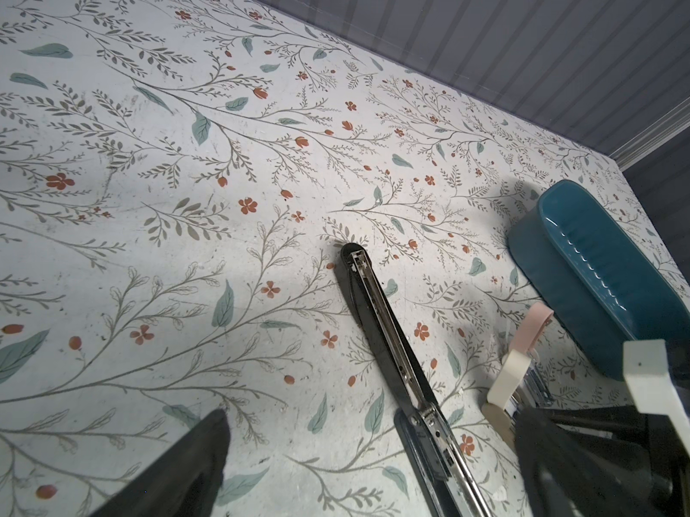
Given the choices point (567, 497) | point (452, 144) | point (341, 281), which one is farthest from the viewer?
point (452, 144)

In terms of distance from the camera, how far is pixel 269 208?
28.3cm

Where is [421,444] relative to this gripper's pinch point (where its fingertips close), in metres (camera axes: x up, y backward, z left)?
(-0.081, -0.122, -0.051)

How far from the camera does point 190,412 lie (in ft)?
0.647

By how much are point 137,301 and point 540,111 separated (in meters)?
0.782

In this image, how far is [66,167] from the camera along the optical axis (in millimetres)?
241

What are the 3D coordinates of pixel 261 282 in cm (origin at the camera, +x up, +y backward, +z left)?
(-1.9, -24.9, 6.8)

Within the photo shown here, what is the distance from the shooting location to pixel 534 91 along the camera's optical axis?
57.5 centimetres

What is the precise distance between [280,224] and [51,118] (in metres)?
0.189

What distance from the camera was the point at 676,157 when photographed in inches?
23.87

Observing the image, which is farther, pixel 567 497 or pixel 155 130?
pixel 155 130

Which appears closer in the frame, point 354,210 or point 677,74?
point 354,210

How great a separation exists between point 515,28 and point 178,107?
1.803 feet

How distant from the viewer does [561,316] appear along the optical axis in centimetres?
34.0

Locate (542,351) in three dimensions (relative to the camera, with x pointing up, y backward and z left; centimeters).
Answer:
(-10.1, -31.7, -23.0)

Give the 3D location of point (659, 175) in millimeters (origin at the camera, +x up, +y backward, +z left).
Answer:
(190, -634, -765)

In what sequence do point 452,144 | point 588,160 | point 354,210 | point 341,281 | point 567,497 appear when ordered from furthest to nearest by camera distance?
point 588,160 > point 452,144 > point 354,210 > point 341,281 > point 567,497

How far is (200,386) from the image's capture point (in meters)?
0.205

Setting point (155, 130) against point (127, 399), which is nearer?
point (127, 399)

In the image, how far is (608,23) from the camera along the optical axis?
46.7 cm

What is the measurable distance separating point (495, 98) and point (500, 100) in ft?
0.049

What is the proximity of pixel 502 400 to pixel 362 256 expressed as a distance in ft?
0.544

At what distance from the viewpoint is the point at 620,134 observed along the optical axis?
0.661 meters

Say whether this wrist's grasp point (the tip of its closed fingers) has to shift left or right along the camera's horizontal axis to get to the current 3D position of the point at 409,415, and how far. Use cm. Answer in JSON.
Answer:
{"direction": "right", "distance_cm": 4.3}

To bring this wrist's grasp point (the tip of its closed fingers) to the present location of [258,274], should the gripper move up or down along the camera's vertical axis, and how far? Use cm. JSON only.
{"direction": "up", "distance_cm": 3.9}

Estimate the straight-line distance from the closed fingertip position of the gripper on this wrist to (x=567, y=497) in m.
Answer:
0.054

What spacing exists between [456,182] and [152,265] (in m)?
0.364
